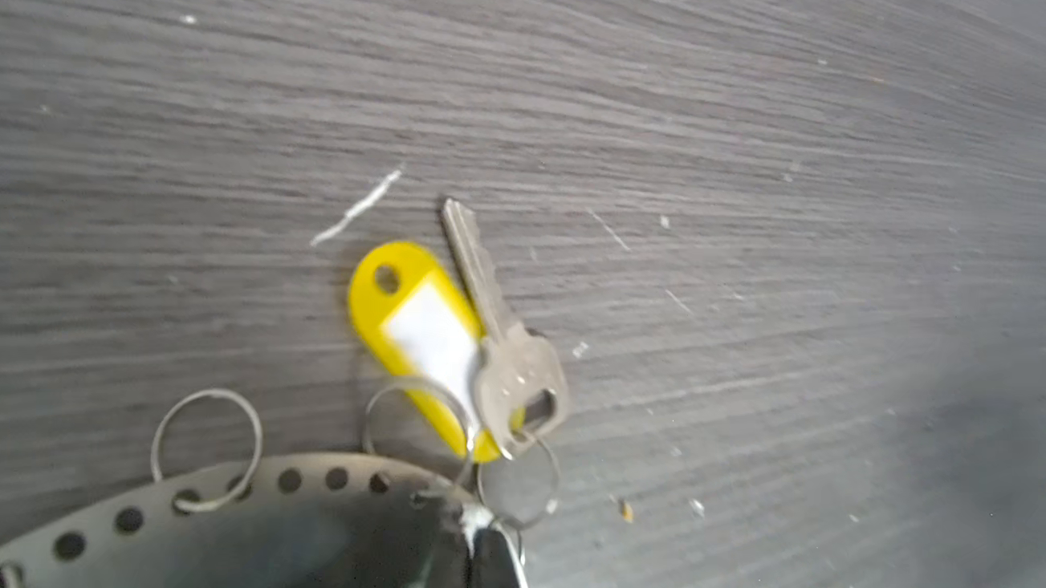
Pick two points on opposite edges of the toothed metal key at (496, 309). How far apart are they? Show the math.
Physical size ≈ 5.1 cm
Edge pixels: (467, 208), (534, 441)
Size in pixels = √((534 − 467)² + (441 − 208)²) = 242 px
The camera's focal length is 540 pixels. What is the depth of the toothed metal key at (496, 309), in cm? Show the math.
Distance from the camera = focal length × physical size / size in pixels = 540 × 5.1 / 242 = 11.4 cm
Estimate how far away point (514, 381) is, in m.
0.12
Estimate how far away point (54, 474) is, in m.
0.09
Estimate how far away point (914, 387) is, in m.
0.19
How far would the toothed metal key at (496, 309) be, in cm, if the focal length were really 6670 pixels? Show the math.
Distance from the camera = focal length × physical size / size in pixels = 6670 × 5.1 / 242 = 140.6 cm
